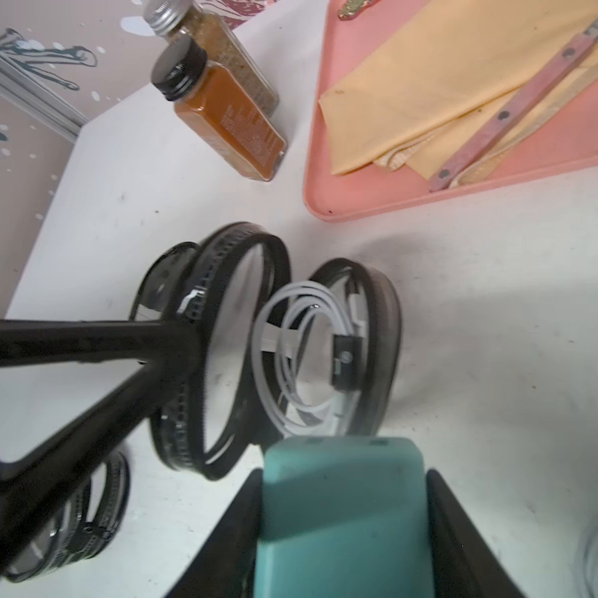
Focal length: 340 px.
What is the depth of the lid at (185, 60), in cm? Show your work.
True size ≈ 4.1 cm
Edges: (158, 89), (200, 45)
Size in the image = sqrt((200 - 158)^2 + (89 - 45)^2) = 61 px
Distance = focal length * true size / size in the image = 340 * 4.1 / 61 = 22.9 cm
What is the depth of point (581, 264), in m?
0.172
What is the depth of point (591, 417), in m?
0.150
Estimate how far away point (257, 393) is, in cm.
17.1
